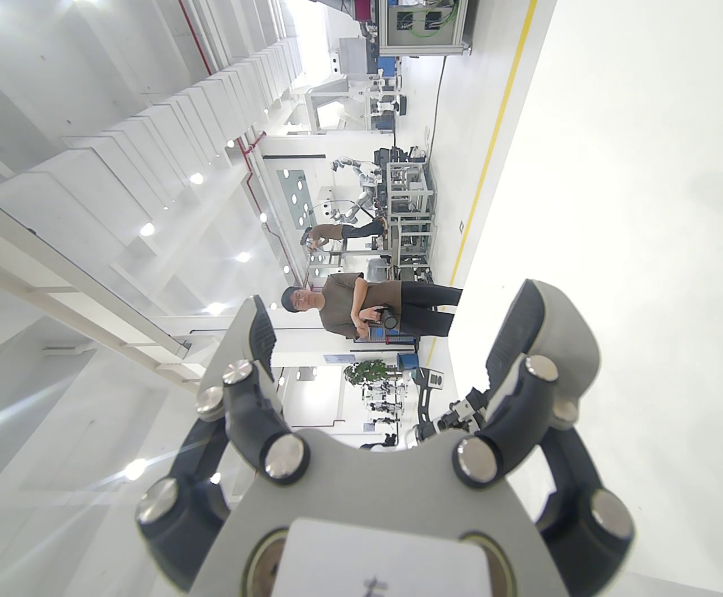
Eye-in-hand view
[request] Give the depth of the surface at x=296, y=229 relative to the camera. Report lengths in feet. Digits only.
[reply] 21.0
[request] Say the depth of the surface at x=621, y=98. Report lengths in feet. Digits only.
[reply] 0.9
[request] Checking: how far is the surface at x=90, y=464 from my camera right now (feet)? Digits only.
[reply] 10.6
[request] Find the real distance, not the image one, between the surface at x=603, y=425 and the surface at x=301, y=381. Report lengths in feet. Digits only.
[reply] 23.1
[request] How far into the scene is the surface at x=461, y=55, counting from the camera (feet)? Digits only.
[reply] 8.9
